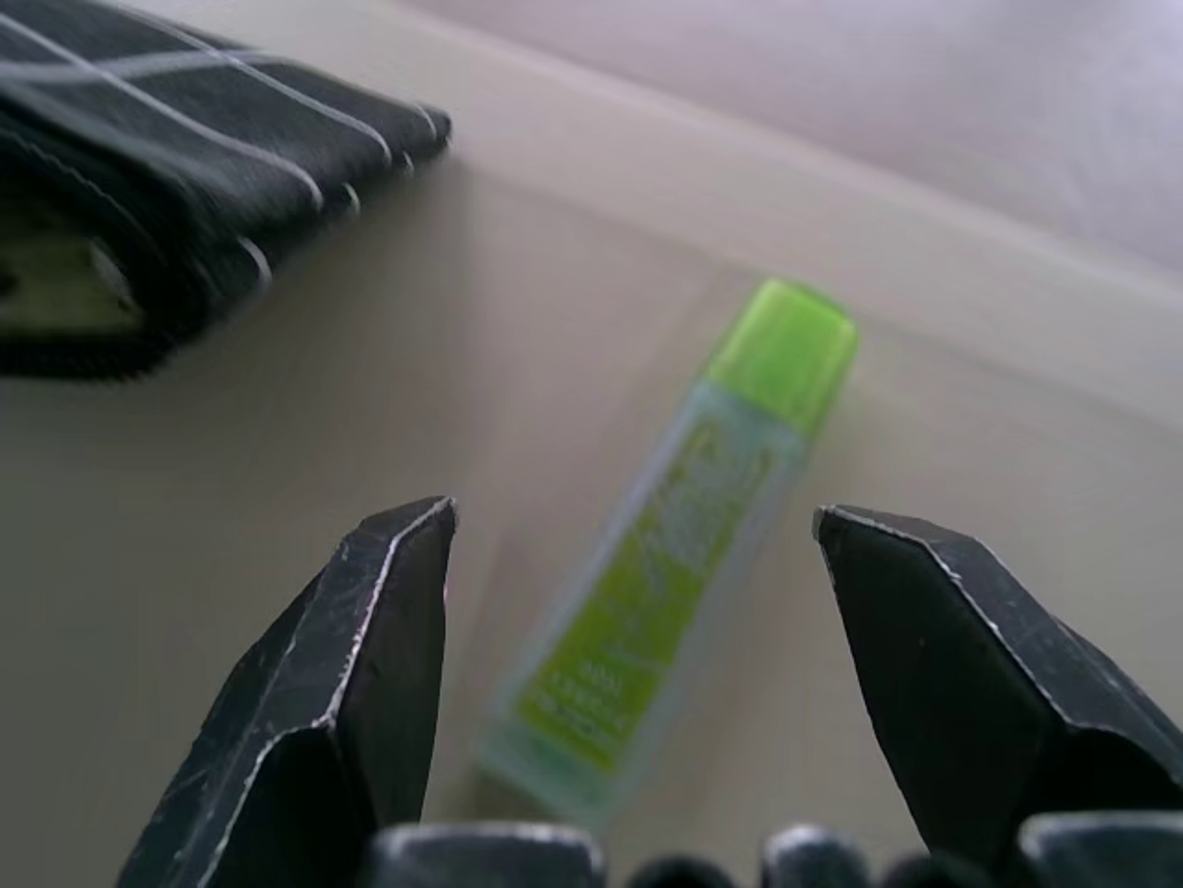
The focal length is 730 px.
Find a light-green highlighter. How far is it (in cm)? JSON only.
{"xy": [585, 707], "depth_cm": 10.5}
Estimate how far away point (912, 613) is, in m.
0.077
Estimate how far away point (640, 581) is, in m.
0.115
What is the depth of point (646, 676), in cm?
10.9
